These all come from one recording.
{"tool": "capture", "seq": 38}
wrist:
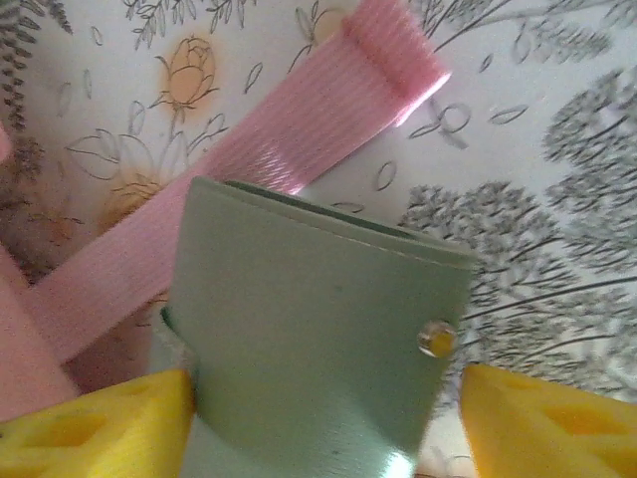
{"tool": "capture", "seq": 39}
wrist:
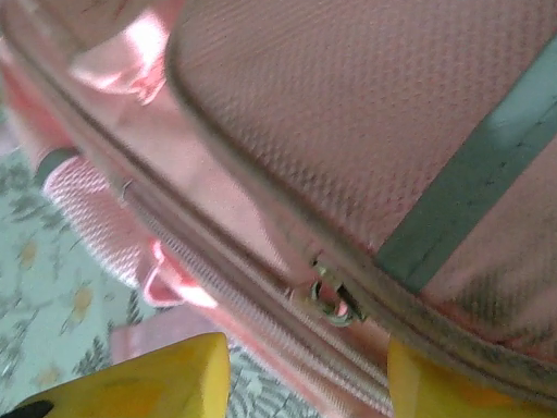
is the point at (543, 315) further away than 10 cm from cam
No.
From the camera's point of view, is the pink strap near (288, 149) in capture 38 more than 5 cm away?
Yes.
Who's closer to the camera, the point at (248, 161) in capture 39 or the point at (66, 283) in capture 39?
The point at (248, 161) in capture 39 is in front.
